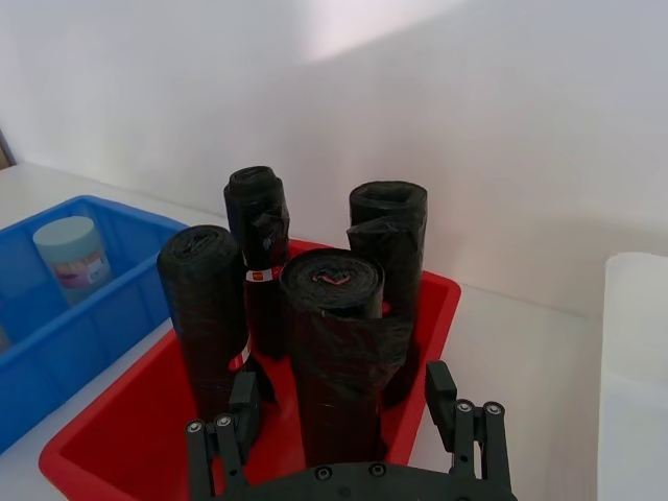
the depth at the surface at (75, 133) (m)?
Approx. 0.622 meters.
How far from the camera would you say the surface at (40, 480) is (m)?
Approx. 0.271 meters.
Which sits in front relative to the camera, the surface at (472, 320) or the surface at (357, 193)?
The surface at (357, 193).
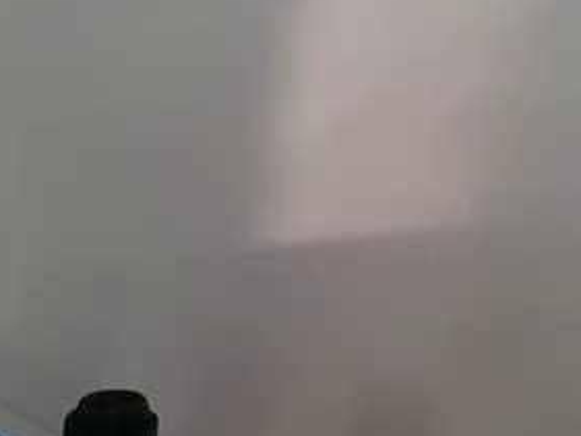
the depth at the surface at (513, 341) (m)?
Approx. 0.417 meters.
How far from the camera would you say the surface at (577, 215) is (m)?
Approx. 0.392 meters.
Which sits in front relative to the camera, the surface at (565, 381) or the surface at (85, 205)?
The surface at (565, 381).
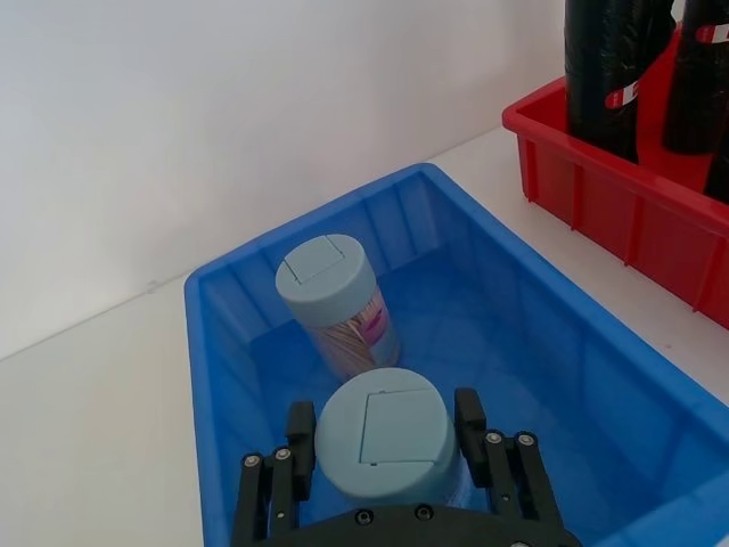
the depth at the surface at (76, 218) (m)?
Approx. 0.344 meters.
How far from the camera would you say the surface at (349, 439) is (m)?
Approx. 0.156 meters.
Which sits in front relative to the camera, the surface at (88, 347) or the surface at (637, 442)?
The surface at (637, 442).
